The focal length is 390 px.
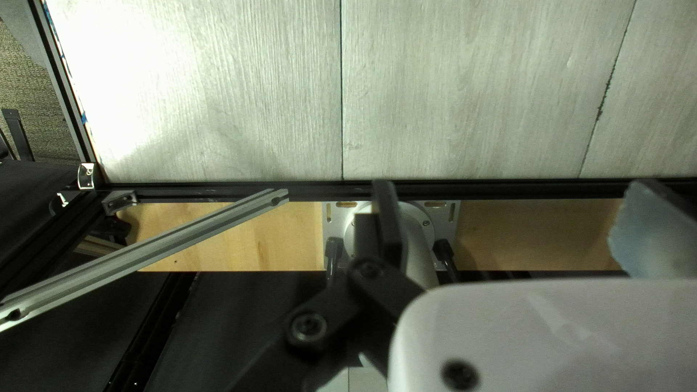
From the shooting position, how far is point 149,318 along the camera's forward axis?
0.81 meters

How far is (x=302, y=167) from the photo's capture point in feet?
1.64

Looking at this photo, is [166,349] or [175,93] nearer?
[175,93]

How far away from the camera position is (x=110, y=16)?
410mm

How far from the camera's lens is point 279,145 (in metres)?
0.48

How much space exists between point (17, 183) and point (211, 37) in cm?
124.8

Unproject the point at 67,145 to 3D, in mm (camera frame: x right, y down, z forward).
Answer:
(-1022, -178, 1447)

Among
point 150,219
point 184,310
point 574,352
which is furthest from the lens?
point 184,310

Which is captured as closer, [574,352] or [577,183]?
[574,352]

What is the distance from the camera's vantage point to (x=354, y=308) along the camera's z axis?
0.10 m

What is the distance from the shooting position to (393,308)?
0.313ft

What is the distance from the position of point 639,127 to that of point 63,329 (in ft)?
3.44

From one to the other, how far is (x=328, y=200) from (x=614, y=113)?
1.176 feet

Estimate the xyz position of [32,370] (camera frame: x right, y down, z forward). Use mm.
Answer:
(-577, 327, 724)

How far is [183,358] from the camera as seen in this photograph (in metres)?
0.76

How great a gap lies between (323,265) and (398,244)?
0.49 m

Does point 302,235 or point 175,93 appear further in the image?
point 302,235

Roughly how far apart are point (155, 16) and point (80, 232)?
25.1 centimetres

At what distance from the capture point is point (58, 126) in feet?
4.64

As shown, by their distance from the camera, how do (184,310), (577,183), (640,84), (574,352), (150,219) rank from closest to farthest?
(574,352), (640,84), (577,183), (150,219), (184,310)

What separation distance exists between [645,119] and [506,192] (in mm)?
180

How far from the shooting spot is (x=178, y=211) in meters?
0.53

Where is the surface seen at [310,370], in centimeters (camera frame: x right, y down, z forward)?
(-0.8, 4.1, 9.1)
